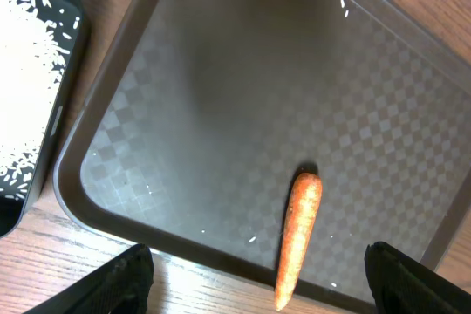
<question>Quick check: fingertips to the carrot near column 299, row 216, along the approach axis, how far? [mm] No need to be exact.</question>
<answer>About 145 millimetres.</answer>
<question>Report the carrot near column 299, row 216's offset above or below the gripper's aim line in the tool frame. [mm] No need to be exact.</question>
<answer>It's 96 millimetres down in the gripper's frame.</answer>
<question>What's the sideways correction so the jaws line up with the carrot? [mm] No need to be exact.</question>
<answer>37 millimetres to the right or so.</answer>
